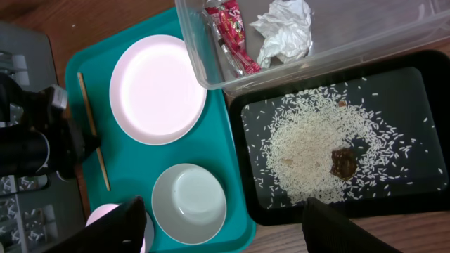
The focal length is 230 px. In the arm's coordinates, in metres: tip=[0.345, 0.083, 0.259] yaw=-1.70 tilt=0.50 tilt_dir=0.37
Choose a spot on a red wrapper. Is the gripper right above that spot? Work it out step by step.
Red wrapper: pixel (226, 13)
Going straight down, the gripper lands at: (267, 149)
Error right in the picture ≈ -0.062 m
Error up in the picture ≈ 0.209 m
Picture right, in the arm's axes = (cos(yaw), sin(yaw)) = (cos(-1.70), sin(-1.70)) = (-0.129, -0.992)
Picture up, in the arm's axes = (-sin(yaw), cos(yaw)) = (0.992, -0.129)
Move = error right × picture right + error up × picture up = -0.062 × (-0.129, -0.992) + 0.209 × (0.992, -0.129) = (0.215, 0.035) m
New position = tip + move = (0.345, 0.083) + (0.215, 0.035) = (0.560, 0.118) m
Length of the move = √(0.215² + 0.035²) = 0.218 m
Lined up (within 0.02 m)? 0.218 ≥ 0.02, so no
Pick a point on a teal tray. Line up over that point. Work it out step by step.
Teal tray: pixel (136, 161)
Going straight down, the gripper lands at: (267, 149)
Error right in the picture ≈ -0.236 m
Error up in the picture ≈ -0.030 m
Picture right, in the arm's axes = (cos(yaw), sin(yaw)) = (cos(-1.70), sin(-1.70)) = (-0.129, -0.992)
Picture up, in the arm's axes = (-sin(yaw), cos(yaw)) = (0.992, -0.129)
Move = error right × picture right + error up × picture up = -0.236 × (-0.129, -0.992) + (-0.030) × (0.992, -0.129) = (0.001, 0.238) m
New position = tip + move = (0.345, 0.083) + (0.001, 0.238) = (0.346, 0.321) m
Length of the move = √(0.001² + 0.238²) = 0.238 m
Lined up before the move (within 0.02 m)? 0.238 ≥ 0.02, so no
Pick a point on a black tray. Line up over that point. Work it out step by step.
Black tray: pixel (424, 199)
Going straight down, the gripper lands at: (267, 149)
Error right in the picture ≈ 0.199 m
Error up in the picture ≈ -0.059 m
Picture right, in the arm's axes = (cos(yaw), sin(yaw)) = (cos(-1.70), sin(-1.70)) = (-0.129, -0.992)
Picture up, in the arm's axes = (-sin(yaw), cos(yaw)) = (0.992, -0.129)
Move = error right × picture right + error up × picture up = 0.199 × (-0.129, -0.992) + (-0.059) × (0.992, -0.129) = (-0.084, -0.190) m
New position = tip + move = (0.345, 0.083) + (-0.084, -0.190) = (0.261, -0.107) m
Length of the move = √((-0.084)² + (-0.190)²) = 0.208 m
Lined up before the move (within 0.02 m)? 0.208 ≥ 0.02, so no
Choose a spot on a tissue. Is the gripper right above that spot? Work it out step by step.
Tissue: pixel (283, 24)
Going straight down, the gripper lands at: (267, 149)
Error right in the picture ≈ 0.023 m
Error up in the picture ≈ 0.168 m
Picture right, in the arm's axes = (cos(yaw), sin(yaw)) = (cos(-1.70), sin(-1.70)) = (-0.129, -0.992)
Picture up, in the arm's axes = (-sin(yaw), cos(yaw)) = (0.992, -0.129)
Move = error right × picture right + error up × picture up = 0.023 × (-0.129, -0.992) + 0.168 × (0.992, -0.129) = (0.164, -0.044) m
New position = tip + move = (0.345, 0.083) + (0.164, -0.044) = (0.509, 0.039) m
Length of the move = √(0.164² + (-0.044)²) = 0.170 m
Lined up (within 0.02 m)? 0.170 ≥ 0.02, so no
